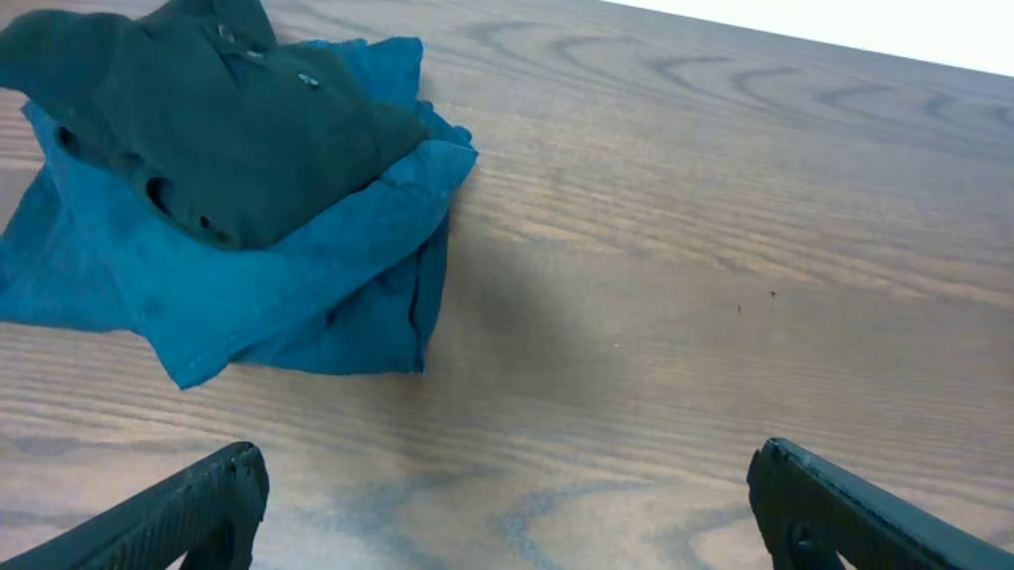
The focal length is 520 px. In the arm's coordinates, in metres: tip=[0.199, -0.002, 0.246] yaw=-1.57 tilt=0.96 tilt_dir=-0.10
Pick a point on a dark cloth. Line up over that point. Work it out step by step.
Dark cloth: pixel (230, 117)
Where the gripper would land: (444, 535)
Error right in the picture ≈ -0.135 m
Error up in the picture ≈ 0.195 m
Picture right, in the arm's axes = (cos(yaw), sin(yaw)) = (cos(-1.57), sin(-1.57)) = (0.001, -1.000)
Picture up, in the arm's axes = (-sin(yaw), cos(yaw)) = (1.000, 0.001)
Move = error right × picture right + error up × picture up = -0.135 × (0.001, -1.000) + 0.195 × (1.000, 0.001) = (0.195, 0.135) m
New position = tip + move = (0.199, -0.002) + (0.195, 0.135) = (0.394, 0.133) m
Length of the move = √(0.195² + 0.135²) = 0.237 m
Lined up before the move (within 0.02 m)? 0.237 ≥ 0.02, so no
